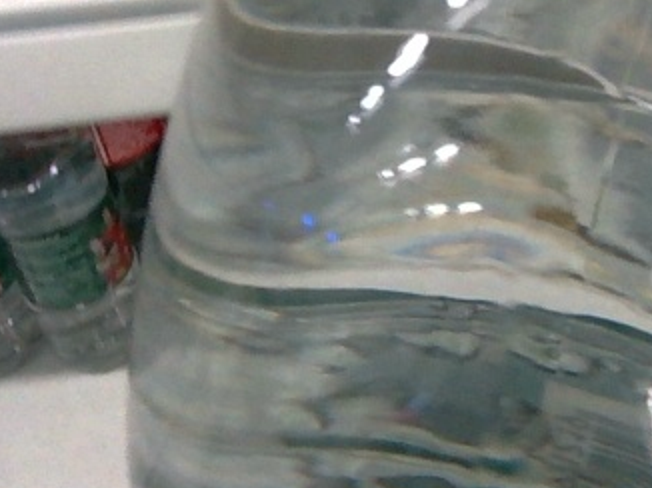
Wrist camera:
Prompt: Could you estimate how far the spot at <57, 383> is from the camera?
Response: ~0.49 m

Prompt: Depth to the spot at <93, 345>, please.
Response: ~0.47 m

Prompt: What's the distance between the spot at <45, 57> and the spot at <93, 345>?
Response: ~0.29 m

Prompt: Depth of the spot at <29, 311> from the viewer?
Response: ~0.49 m

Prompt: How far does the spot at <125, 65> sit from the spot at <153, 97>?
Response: ~0.01 m

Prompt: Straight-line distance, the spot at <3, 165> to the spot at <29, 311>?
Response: ~0.12 m

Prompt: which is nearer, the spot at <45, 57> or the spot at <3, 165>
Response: The spot at <45, 57>

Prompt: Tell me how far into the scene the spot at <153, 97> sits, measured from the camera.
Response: ~0.22 m

